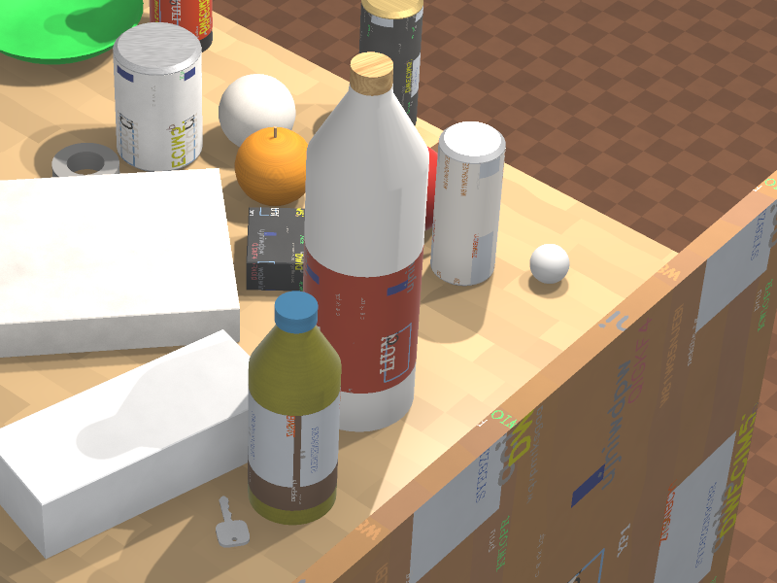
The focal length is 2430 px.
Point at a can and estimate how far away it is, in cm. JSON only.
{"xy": [158, 96], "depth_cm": 202.9}
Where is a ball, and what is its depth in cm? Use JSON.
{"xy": [549, 263], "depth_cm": 197.4}
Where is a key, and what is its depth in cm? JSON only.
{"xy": [231, 529], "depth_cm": 176.9}
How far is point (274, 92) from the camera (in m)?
2.076
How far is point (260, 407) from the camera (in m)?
1.714
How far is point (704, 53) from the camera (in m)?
3.759
